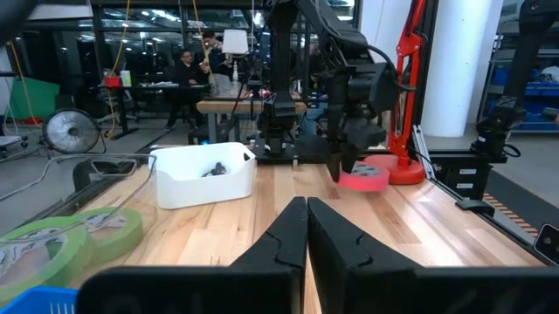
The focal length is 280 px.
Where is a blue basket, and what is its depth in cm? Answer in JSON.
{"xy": [41, 299], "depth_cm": 25.2}
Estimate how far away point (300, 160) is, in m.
0.771
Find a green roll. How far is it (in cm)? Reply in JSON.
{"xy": [113, 245], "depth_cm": 37.9}
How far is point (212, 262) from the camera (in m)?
0.381
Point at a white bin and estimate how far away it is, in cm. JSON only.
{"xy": [185, 190], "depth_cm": 51.1}
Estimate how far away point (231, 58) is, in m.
2.812
